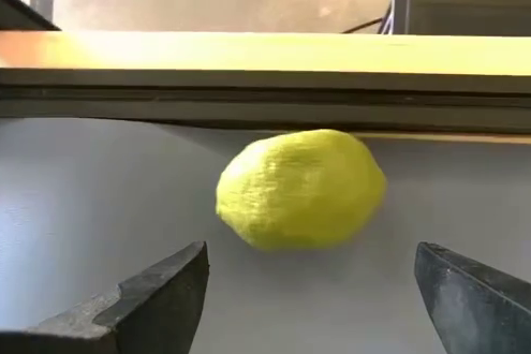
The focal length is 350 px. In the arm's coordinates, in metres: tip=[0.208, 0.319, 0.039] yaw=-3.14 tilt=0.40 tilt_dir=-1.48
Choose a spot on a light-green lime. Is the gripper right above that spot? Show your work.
Light-green lime: pixel (301, 187)
Going straight down, the gripper lands at: (312, 253)
Error right in the picture ≈ -0.003 m
Error up in the picture ≈ 0.022 m
Picture right, in the arm's axes = (cos(yaw), sin(yaw)) = (cos(-3.14), sin(-3.14)) = (-1.000, -0.002)
Picture up, in the arm's axes = (-sin(yaw), cos(yaw)) = (0.002, -1.000)
Move = error right * picture right + error up * picture up = -0.003 * (-1.000, -0.002) + 0.022 * (0.002, -1.000) = (0.003, -0.022) m
Goal = tip + move = (0.208, 0.319) + (0.003, -0.022) = (0.211, 0.297) m
Length of the move = sqrt(0.003^2 + (-0.022)^2) = 0.022 m
Lined up (within 0.02 m)? 0.022 >= 0.02, so no
